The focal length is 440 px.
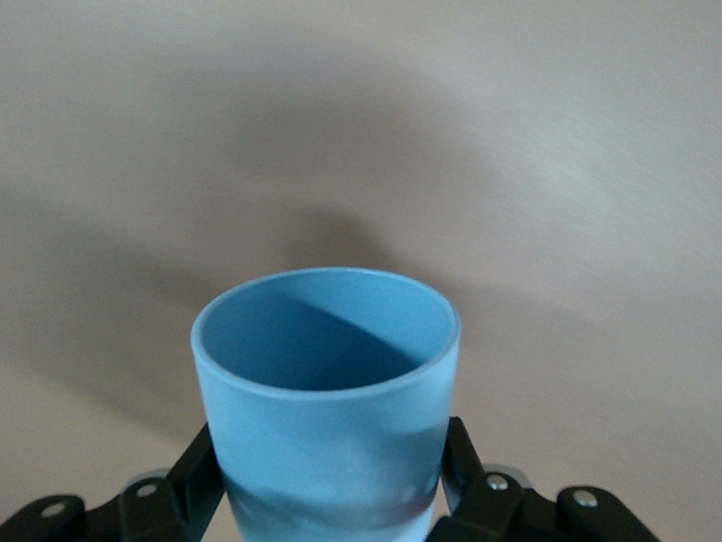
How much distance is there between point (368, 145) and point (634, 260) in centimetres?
14.0

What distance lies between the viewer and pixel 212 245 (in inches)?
9.49

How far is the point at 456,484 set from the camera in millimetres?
125

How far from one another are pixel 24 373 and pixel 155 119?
0.20m

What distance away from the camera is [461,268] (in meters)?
0.22

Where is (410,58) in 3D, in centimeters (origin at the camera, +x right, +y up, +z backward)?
(2.1, 9.8, -19.7)

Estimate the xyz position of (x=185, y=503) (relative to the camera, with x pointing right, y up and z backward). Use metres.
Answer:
(-0.048, -0.062, -0.117)

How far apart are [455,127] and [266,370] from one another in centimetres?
13.7

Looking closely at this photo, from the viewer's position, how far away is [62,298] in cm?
26.7

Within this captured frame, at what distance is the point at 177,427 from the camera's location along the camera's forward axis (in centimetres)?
28.4

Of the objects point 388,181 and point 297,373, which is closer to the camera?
point 297,373

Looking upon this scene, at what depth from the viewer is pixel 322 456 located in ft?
0.34

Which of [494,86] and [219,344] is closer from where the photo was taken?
[219,344]

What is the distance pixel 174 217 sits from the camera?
23.9 cm

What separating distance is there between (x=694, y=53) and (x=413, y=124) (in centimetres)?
11.9

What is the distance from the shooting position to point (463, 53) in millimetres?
193

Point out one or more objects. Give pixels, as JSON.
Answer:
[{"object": "cup", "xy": [328, 385]}]

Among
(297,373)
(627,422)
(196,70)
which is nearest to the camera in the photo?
(297,373)
